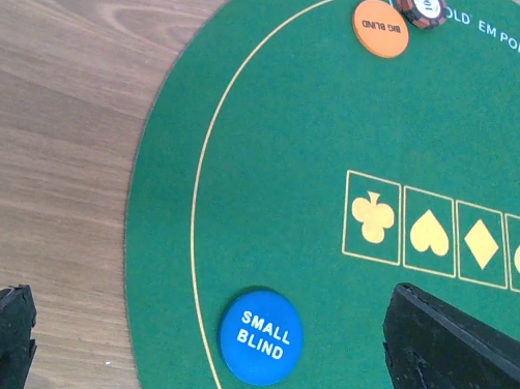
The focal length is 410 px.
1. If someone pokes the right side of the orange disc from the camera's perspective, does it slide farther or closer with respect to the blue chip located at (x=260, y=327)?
Closer.
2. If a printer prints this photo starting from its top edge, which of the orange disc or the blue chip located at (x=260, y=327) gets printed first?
The orange disc.
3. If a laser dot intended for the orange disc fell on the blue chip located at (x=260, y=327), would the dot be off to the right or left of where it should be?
Left.
